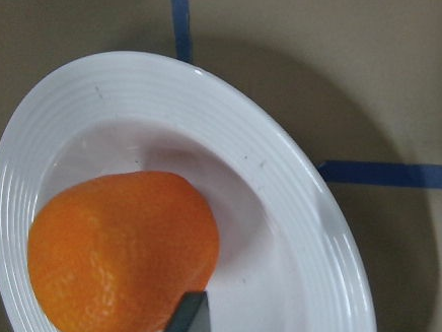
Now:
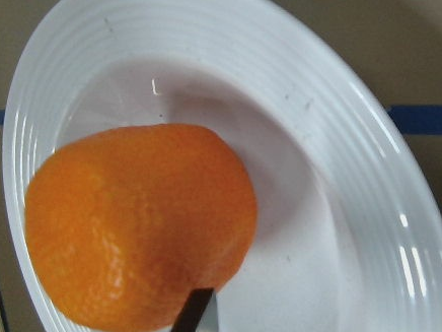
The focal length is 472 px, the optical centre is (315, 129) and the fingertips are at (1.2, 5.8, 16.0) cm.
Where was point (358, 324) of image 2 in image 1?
out of view
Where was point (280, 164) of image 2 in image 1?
[238, 205]
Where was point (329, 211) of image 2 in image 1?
[278, 243]
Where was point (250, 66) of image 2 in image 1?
[217, 132]
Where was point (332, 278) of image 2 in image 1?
[279, 296]
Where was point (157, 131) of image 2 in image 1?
[140, 179]
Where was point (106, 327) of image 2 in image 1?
out of view
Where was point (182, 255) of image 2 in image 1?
[162, 280]
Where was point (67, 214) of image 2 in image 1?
[68, 249]
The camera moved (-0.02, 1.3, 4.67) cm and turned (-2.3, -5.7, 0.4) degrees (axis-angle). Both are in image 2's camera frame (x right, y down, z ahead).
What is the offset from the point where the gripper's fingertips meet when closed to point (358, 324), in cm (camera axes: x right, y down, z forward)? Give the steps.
Match in image 1: out of view, so can't triangulate
Estimated depth ≈ 16.1 cm
Right of the camera = (x - centre x) × depth / focal length = (358 - 315) × 16.1 / 472 = 1.5 cm
Down from the camera = (y - centre y) × depth / focal length = (324 - 129) × 16.1 / 472 = 6.7 cm
From the fingertips = (right, down, depth) - fingertips = (1.5, 6.7, 16.1) - (1.2, 5.8, 16.0) = (0.3, 0.9, 0.1) cm
Is that point where the fingertips would close? yes
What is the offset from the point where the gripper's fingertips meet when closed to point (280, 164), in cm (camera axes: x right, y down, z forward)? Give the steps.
Match in image 1: (238, 205)
Lens distortion: small
Corrected for the turn = (238, 205) rotated by (2.3, 5.7, -0.4) degrees = (286, 185)
Disparity in y = 185 - 164 = 21 px
Pixels from centre = 185 - 129 = 56 px
Depth = (focal length × move down - pixels from centre × move ahead) / disparity = (472 × 1.3 - 56 × 4.67) / 21 = (613.6 - 261.52) / 21 = 352.08 / 21 = 16.8 cm
Right of the camera = (x - centre x) × depth / focal length = (280 - 315) × 16.8 / 472 = -1.2 cm
Down from the camera = (y - centre y) × depth / focal length = (164 - 129) × 16.8 / 472 = 1.2 cm
From the fingertips = (right, down, depth) - fingertips = (-1.2, 1.2, 16.8) - (1.2, 5.8, 16.0) = (-2.4, -4.6, 0.8) cm
Is that point where the fingertips would close? no
